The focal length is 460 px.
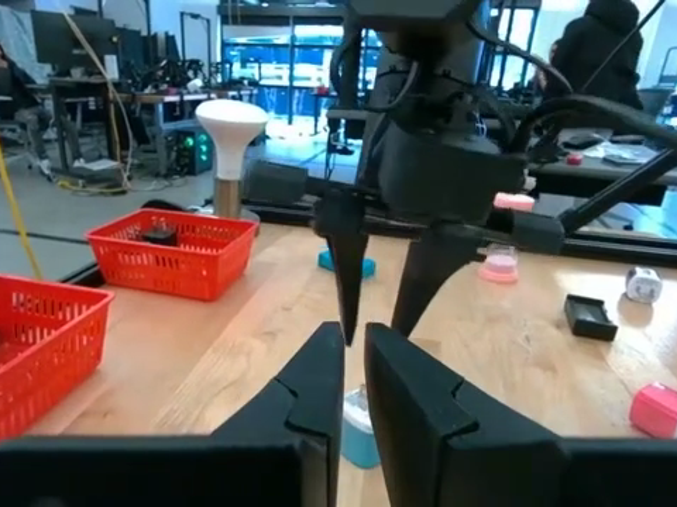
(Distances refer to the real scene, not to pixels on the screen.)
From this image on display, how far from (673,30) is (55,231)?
16.160 ft

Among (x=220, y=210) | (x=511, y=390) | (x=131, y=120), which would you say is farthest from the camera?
(x=131, y=120)

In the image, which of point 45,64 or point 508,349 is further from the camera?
point 45,64

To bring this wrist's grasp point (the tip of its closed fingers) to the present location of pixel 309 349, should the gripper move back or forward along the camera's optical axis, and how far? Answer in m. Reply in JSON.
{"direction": "back", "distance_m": 0.021}

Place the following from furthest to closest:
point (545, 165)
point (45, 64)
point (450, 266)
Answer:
point (45, 64), point (545, 165), point (450, 266)

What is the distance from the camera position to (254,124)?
574 millimetres

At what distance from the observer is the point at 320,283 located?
1.657 ft

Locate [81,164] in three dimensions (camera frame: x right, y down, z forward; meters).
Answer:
(-2.254, -0.784, 3.851)

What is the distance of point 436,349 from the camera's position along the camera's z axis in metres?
0.396

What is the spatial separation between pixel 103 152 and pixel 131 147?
42.6 cm

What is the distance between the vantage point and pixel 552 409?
0.333 m

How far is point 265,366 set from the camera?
0.352 m

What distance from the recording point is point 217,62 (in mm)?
3979

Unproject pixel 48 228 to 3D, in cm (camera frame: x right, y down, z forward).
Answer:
(-196.8, -16.8, 296.7)

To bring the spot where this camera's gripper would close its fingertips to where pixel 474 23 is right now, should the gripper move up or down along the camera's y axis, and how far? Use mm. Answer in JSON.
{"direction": "up", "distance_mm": 122}

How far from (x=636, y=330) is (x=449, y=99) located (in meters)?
0.352

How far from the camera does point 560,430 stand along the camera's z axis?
313 millimetres

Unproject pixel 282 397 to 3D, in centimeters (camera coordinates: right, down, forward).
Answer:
(-0.8, 2.2, 6.8)

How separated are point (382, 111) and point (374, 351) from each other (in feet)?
0.583

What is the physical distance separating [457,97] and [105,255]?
14.30 inches

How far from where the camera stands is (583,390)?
0.356 meters

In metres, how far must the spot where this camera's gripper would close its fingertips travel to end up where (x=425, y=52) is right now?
0.157

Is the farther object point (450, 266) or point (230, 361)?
point (230, 361)

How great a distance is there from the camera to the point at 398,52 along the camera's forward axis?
209 millimetres

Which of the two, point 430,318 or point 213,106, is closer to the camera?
point 430,318

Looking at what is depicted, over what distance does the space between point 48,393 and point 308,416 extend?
28.9 cm

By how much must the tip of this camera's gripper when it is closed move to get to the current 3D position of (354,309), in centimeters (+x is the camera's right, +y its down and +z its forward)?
(0.6, 1.2, 15.7)
